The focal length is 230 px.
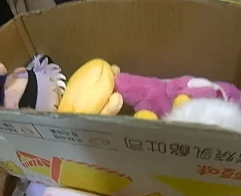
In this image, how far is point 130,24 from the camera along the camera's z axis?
0.672ft

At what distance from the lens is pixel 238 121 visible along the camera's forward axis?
0.366 ft

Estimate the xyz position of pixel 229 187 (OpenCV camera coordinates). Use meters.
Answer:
(0.055, 0.042, 0.097)

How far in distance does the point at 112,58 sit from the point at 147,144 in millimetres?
163

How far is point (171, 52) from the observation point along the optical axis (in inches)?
8.34

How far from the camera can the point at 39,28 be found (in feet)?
0.773

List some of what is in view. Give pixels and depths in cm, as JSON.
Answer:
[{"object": "fluffy white plush", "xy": [209, 117], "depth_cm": 11.8}]

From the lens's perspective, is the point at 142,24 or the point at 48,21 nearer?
the point at 142,24

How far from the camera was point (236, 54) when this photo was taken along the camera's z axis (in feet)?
0.618

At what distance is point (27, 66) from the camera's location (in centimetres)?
25.5

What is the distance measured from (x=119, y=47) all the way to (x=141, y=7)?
0.051 metres

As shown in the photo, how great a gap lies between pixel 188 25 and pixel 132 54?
0.213ft

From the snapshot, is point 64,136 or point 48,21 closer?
point 64,136

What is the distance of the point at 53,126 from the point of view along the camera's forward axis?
9.8 centimetres

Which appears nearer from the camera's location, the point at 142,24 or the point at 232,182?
the point at 232,182

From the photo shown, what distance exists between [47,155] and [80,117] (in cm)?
5.5

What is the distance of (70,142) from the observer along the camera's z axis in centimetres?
10.5

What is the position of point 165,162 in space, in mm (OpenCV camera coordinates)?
(20, 28, 95)
